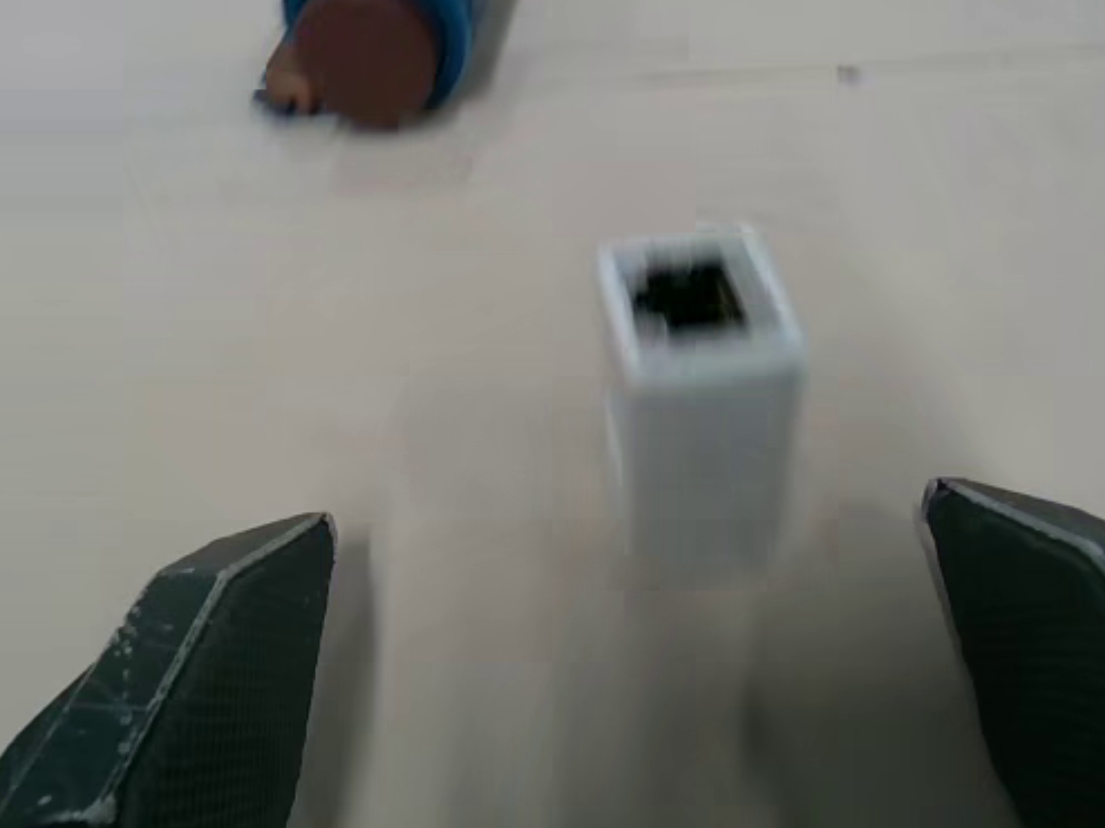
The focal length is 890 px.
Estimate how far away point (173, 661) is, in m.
0.064
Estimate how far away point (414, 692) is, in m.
0.097
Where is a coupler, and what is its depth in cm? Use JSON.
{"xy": [703, 383], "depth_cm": 8.5}
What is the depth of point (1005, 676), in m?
0.081
